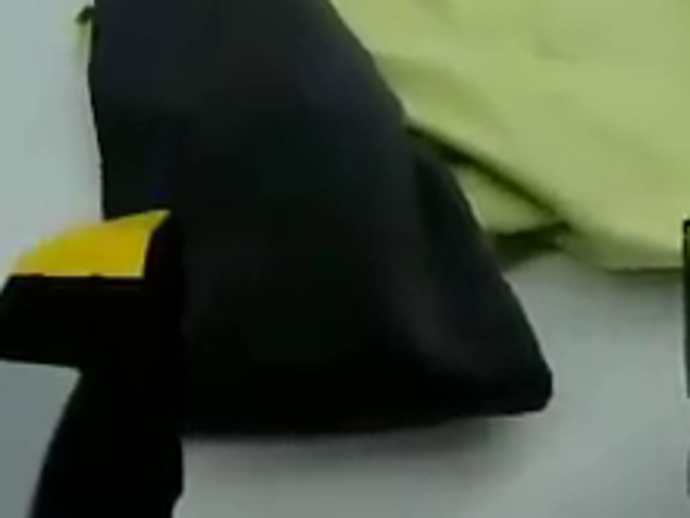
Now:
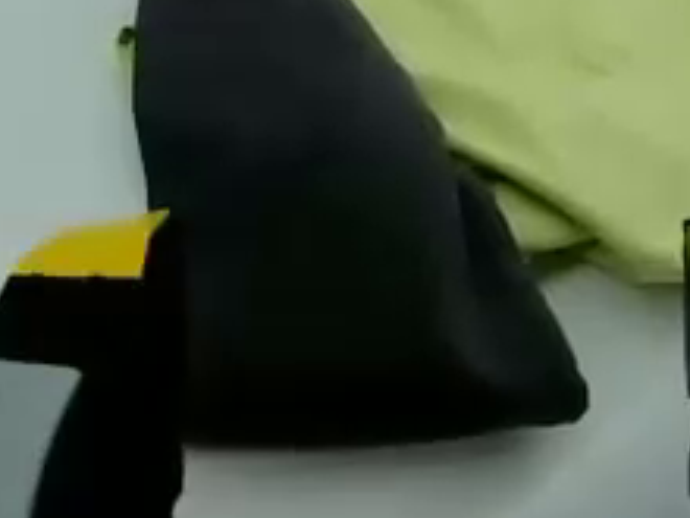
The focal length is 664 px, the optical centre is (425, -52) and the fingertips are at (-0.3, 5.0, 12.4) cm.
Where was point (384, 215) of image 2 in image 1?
[340, 193]
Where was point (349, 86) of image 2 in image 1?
[311, 68]
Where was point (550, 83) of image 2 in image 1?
[518, 67]
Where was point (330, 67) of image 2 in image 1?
[292, 50]
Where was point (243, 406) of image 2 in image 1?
[208, 396]
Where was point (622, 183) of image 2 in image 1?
[592, 167]
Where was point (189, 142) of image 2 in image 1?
[149, 126]
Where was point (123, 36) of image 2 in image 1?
[83, 16]
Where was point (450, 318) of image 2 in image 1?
[409, 303]
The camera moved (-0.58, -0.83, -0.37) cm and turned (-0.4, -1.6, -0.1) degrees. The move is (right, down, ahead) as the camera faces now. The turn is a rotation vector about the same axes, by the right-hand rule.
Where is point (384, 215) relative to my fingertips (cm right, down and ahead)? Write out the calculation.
In image 1: (340, 193)
Lens distortion: too large to triangulate
Estimated depth ≈ 15.5 cm
Right of the camera ≈ -1.0 cm
Down from the camera ≈ 6.6 cm
Offset = (right, down, depth) - fingertips = (-1.0, 6.6, 15.5) - (-0.3, 5.0, 12.4) = (-0.7, 1.6, 3.1) cm
Between the fingers? no
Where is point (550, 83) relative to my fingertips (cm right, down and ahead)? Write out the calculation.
In image 1: (518, 67)
Lens distortion: too large to triangulate
Estimated depth ≈ 24.0 cm
Right of the camera ≈ 4.7 cm
Down from the camera ≈ 5.0 cm
Offset = (right, down, depth) - fingertips = (4.7, 5.0, 24.0) - (-0.3, 5.0, 12.4) = (5.0, 0.0, 11.6) cm
Between the fingers? no
